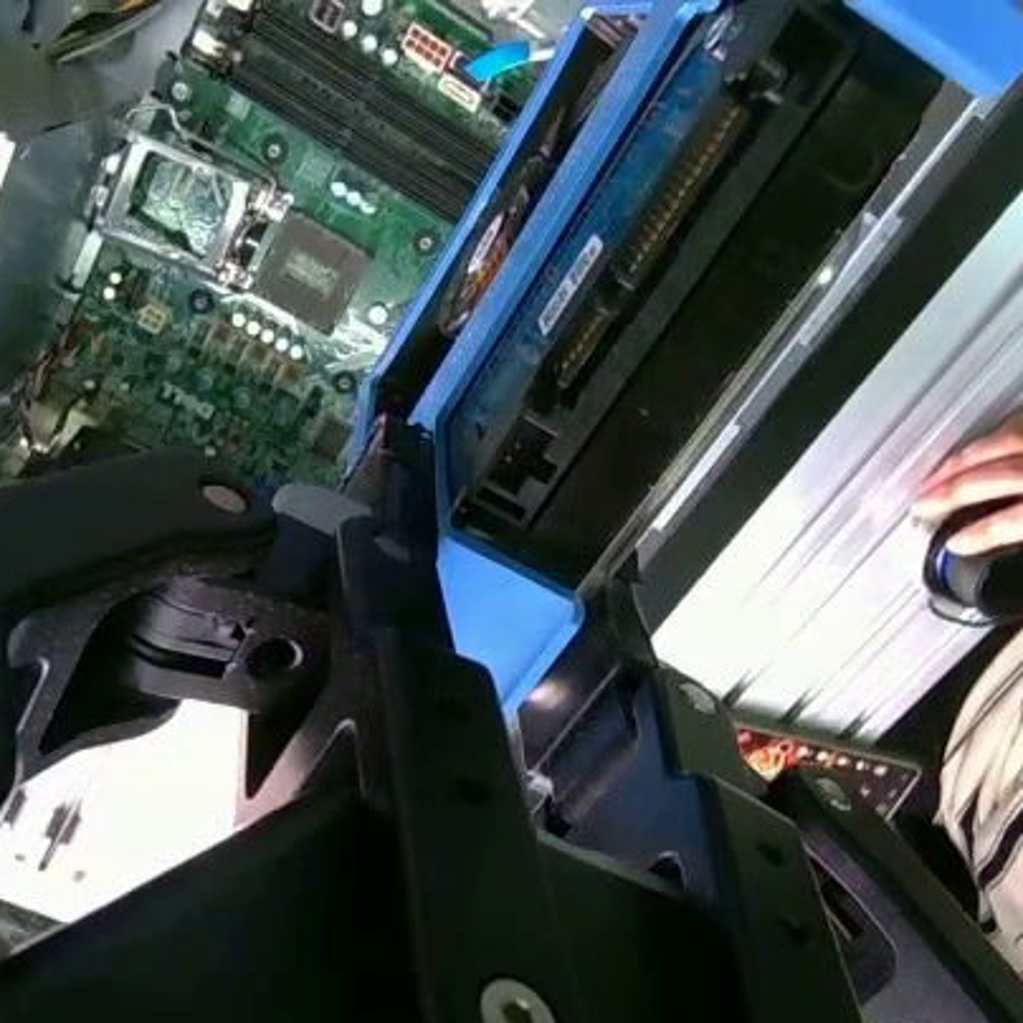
Operator: Hey, how wide's the processor chip at 310,277 in inches?
Robot: 1.6 in, roughly.
Operator: What's the camera depth reading for the processor chip at 310,277 in inches?
Robot: Close to 17.7 in.
